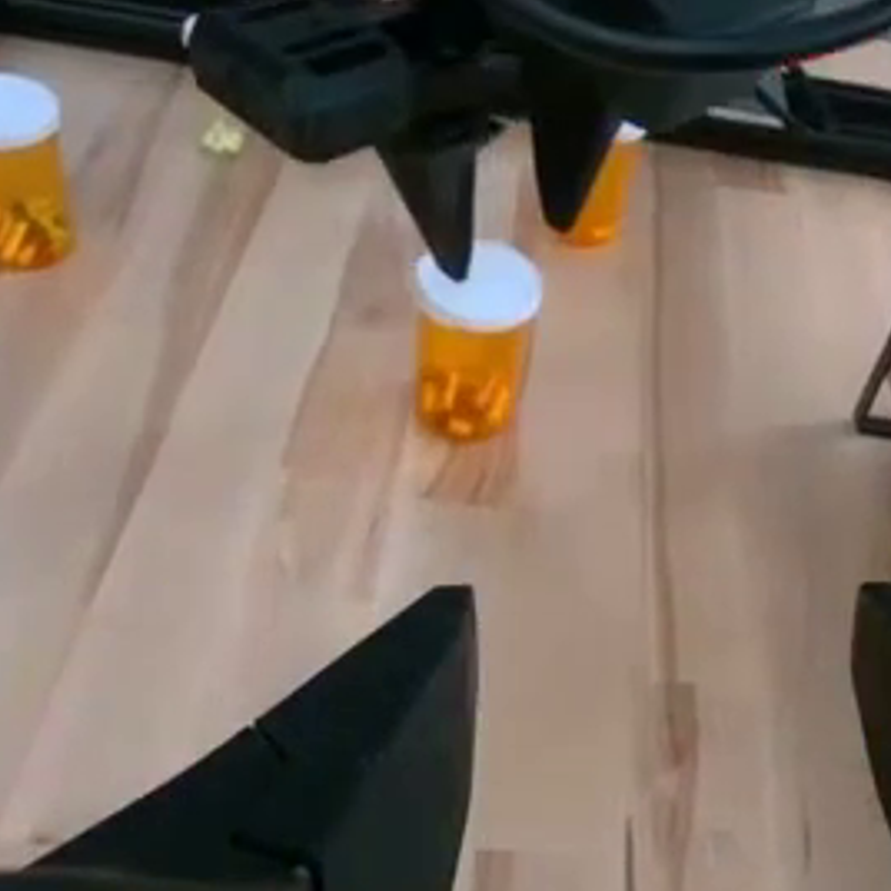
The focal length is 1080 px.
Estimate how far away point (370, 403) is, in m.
0.425
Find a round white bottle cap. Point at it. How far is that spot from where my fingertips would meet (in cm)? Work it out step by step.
Where the fingertips would meet: at (695, 641), depth ≈ 10.9 cm
Round white bottle cap: at (487, 304), depth ≈ 38.4 cm
Ahead = object depth - fingertip depth = 38.4 - 10.9 = 27.5 cm
Right of the fingertips ≈ -4.7 cm
Down from the fingertips ≈ -7.3 cm
Distance = √(ahead² + right² + down²) = √(27.5² + (-4.7)² + (-7.3)²) = 28.8 cm
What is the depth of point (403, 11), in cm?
28.0
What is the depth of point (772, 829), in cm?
32.8
